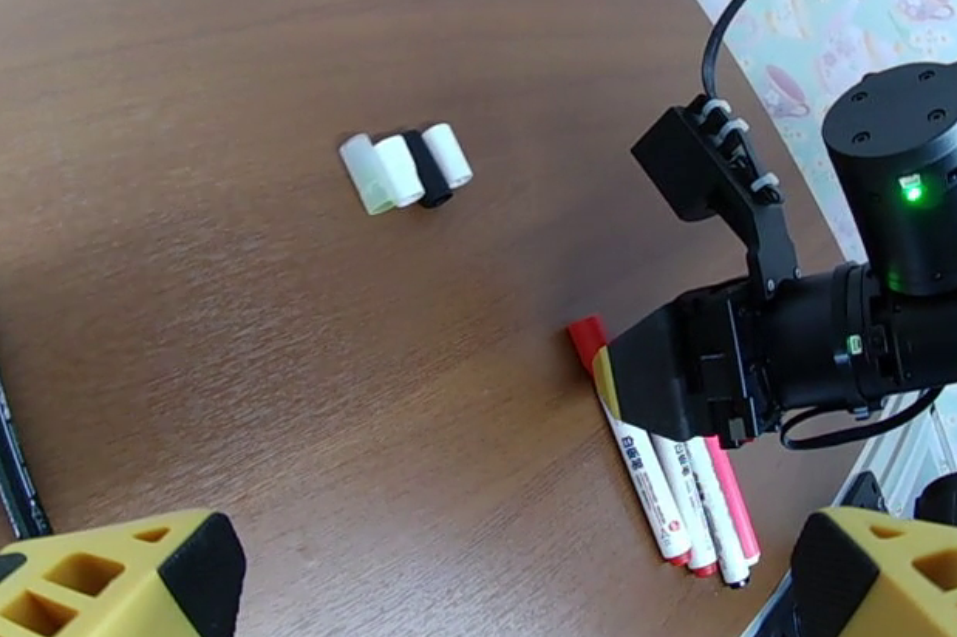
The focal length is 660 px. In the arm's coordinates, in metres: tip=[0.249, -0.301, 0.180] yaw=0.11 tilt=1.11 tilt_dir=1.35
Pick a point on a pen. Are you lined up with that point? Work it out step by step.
Pen: at (8, 466)
Going straight down, the gripper lands at: (283, 548)
Gap right in the image ≈ -0.110 m
Gap up in the image ≈ 0.004 m
Image right, in the arm's axes = (cos(yaw), sin(yaw)) = (cos(0.11), sin(0.11)) = (0.994, 0.110)
Image up, in the arm's axes = (-sin(yaw), cos(yaw)) = (-0.110, 0.994)
Move = gap right · image right + gap up · image up = -0.110 · (0.994, 0.110) + 0.004 · (-0.110, 0.994) = (-0.110, -0.008) m
Goal = tip + move = (0.249, -0.301) + (-0.110, -0.008) = (0.139, -0.309) m
Distance to move = √((-0.110)² + (-0.008)²) = 0.110 m
Lined up (within 0.02 m)? 0.110 ≥ 0.02, so no
